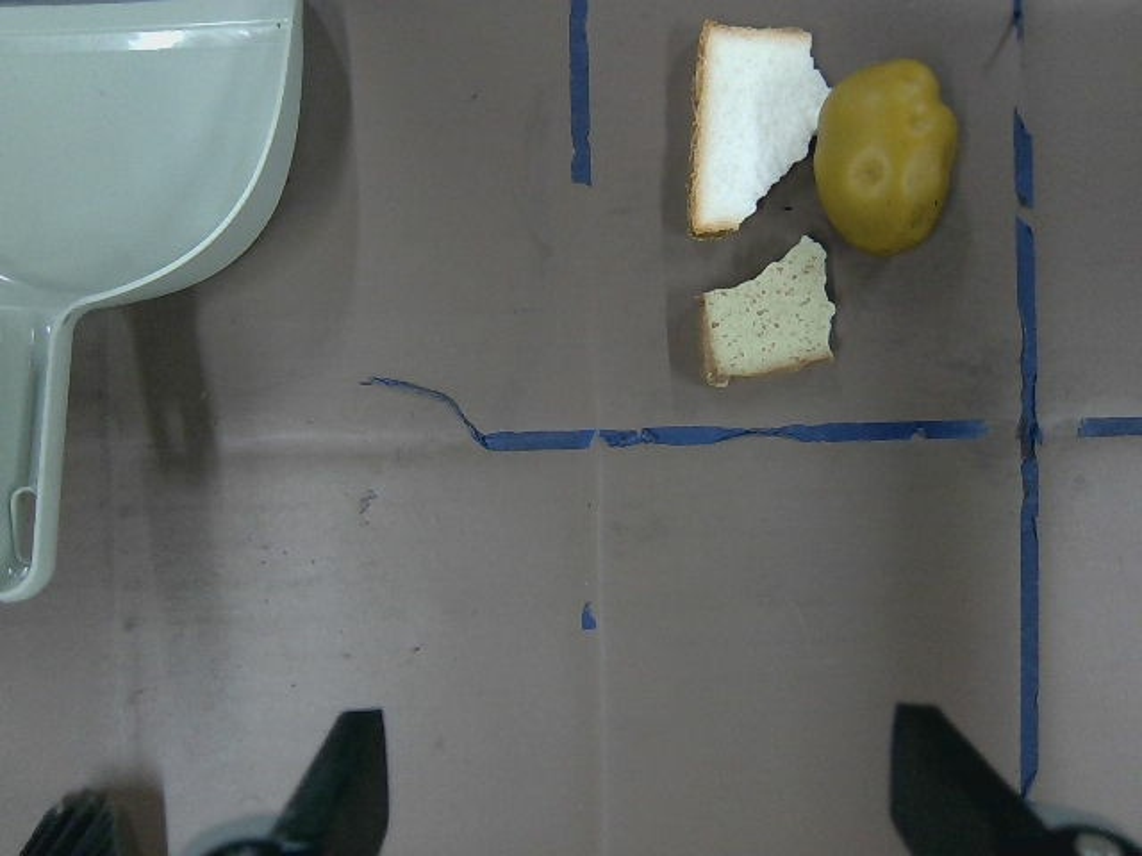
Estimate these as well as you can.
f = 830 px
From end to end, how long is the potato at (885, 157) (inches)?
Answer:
3.6
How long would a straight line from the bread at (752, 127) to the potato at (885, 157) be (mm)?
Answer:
70
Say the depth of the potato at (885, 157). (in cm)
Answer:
38.9
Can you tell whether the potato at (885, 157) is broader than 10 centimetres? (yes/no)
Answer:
no
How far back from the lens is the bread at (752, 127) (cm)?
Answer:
42.2
